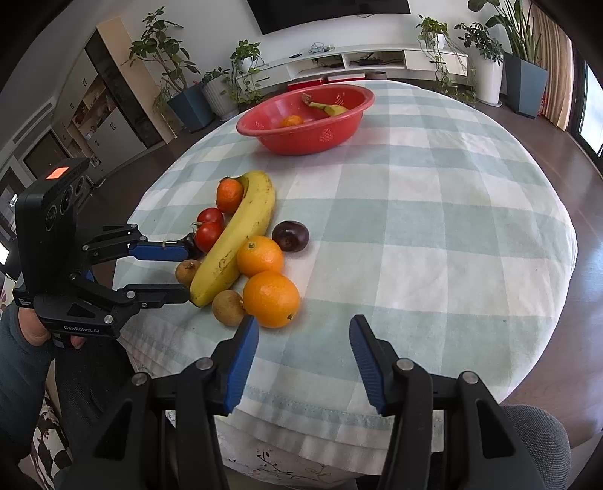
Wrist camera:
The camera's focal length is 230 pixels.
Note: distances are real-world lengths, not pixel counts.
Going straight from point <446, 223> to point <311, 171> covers 160 mm.
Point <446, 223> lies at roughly 169 mm from the camera.
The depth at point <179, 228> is 275 mm.
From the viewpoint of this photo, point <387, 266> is 167 mm away.
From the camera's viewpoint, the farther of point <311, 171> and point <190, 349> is point <311, 171>.
